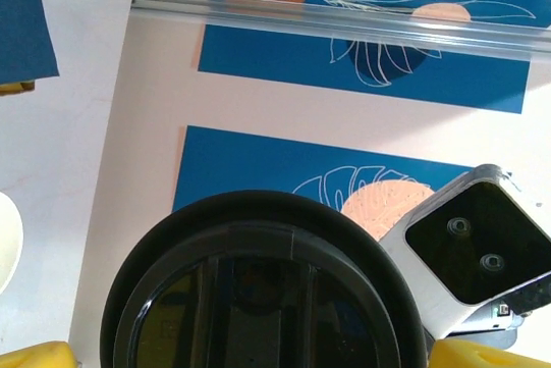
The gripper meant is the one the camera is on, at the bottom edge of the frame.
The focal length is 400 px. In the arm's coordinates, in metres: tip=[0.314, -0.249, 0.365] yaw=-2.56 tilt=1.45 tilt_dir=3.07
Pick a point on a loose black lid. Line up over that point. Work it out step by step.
Loose black lid: at (260, 334)
Where the gripper would land: (251, 360)
Gap right in the image ≈ 0.005 m
Gap up in the image ≈ 0.004 m
Image right, in the arm's axes = (cos(yaw), sin(yaw)) = (cos(-2.56), sin(-2.56)) = (-0.836, -0.549)
Image up, in the arm's axes = (-sin(yaw), cos(yaw)) = (0.549, -0.836)
Move = gap right × image right + gap up × image up = 0.005 × (-0.836, -0.549) + 0.004 × (0.549, -0.836) = (-0.002, -0.006) m
Goal = tip + move = (0.314, -0.249) + (-0.002, -0.006) = (0.312, -0.255) m
Distance to move = √((-0.002)² + (-0.006)²) = 0.006 m
Already lined up (within 0.02 m)? 0.006 < 0.02, so yes
